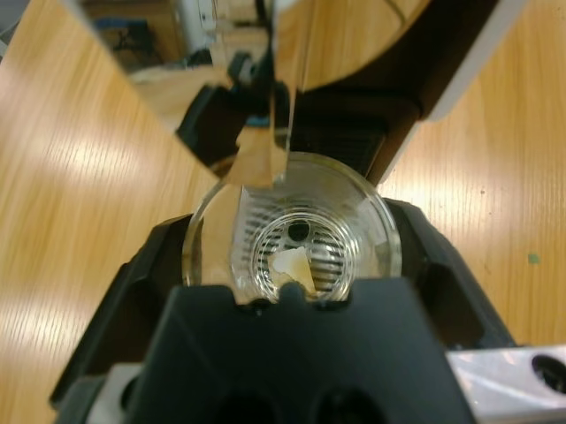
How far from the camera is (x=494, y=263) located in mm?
177

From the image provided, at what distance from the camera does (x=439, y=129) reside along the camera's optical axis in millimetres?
200

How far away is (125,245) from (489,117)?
0.301 meters

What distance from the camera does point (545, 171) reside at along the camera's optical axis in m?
0.184

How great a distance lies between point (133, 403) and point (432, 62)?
3.64 inches

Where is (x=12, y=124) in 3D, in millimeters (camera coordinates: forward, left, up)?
(252, 277, 105)

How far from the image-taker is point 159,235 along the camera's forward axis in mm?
94

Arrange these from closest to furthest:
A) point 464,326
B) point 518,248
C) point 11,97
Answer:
point 464,326 < point 518,248 < point 11,97

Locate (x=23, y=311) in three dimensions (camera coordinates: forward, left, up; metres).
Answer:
(0.212, 0.221, -0.069)

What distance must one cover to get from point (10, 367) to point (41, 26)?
350 mm

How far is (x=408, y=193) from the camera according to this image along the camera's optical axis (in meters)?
0.193

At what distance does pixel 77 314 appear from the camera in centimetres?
20.6

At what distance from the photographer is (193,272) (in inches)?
3.89

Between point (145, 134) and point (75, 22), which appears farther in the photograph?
point (75, 22)

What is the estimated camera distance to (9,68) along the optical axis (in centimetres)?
26.9

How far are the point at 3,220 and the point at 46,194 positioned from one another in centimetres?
5.0

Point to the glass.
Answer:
(292, 239)

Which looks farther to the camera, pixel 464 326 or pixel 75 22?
pixel 75 22
